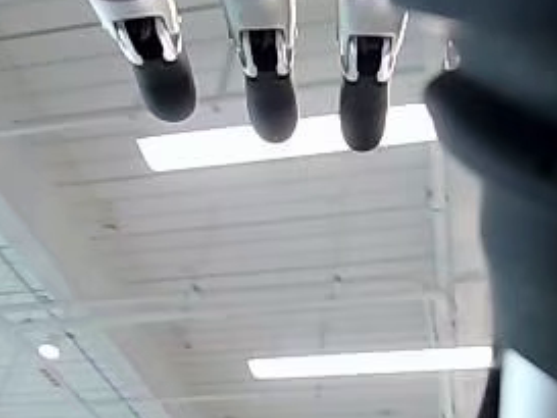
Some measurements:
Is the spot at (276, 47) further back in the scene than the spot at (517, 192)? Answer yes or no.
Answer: yes
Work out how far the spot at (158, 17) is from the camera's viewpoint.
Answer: 0.161 m
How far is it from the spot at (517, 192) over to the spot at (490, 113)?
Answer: 0.009 m
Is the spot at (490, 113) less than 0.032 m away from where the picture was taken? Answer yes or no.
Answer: no
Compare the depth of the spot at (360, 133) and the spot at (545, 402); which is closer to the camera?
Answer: the spot at (545, 402)
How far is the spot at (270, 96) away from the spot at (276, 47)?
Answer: 0.024 m
